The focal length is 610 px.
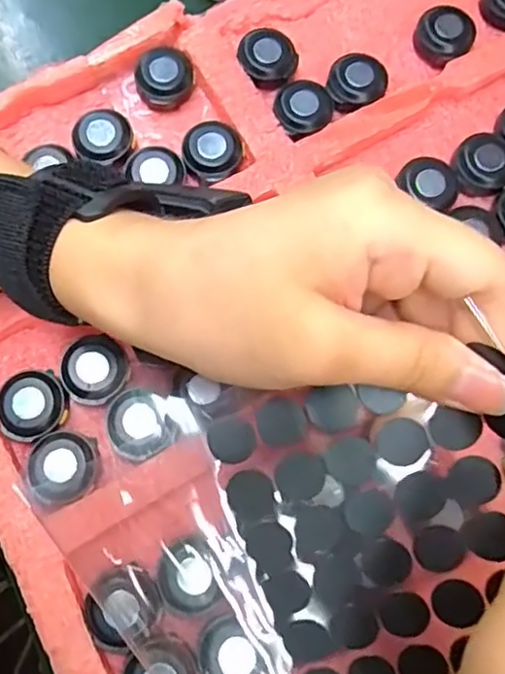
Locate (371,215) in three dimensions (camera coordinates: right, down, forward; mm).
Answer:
(27, -28, 141)

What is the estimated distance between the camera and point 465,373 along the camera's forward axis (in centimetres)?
15.6

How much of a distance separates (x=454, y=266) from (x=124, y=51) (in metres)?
0.23

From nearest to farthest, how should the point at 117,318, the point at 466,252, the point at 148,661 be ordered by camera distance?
the point at 466,252, the point at 117,318, the point at 148,661

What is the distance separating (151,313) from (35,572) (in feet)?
0.47

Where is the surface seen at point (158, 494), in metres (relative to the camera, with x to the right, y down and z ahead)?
(-0.039, 0.065, 0.254)

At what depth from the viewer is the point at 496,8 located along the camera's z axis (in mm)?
319

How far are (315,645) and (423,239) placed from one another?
0.17 m

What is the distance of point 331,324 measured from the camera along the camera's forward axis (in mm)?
145

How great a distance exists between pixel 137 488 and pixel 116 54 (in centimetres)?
21.2

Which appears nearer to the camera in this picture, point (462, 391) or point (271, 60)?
point (462, 391)

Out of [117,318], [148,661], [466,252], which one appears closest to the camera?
[466,252]

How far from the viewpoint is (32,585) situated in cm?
24.2

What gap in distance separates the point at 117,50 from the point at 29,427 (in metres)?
0.19

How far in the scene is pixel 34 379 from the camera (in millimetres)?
259

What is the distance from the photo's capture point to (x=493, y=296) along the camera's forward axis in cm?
15.2

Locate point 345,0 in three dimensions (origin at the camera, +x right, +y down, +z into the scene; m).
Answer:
(0.050, -0.181, 0.324)

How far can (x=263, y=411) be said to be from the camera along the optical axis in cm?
23.7

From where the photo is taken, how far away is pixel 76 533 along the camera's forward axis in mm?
248

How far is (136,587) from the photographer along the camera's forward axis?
0.797 feet

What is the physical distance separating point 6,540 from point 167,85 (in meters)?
0.22

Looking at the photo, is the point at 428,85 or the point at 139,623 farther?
the point at 428,85
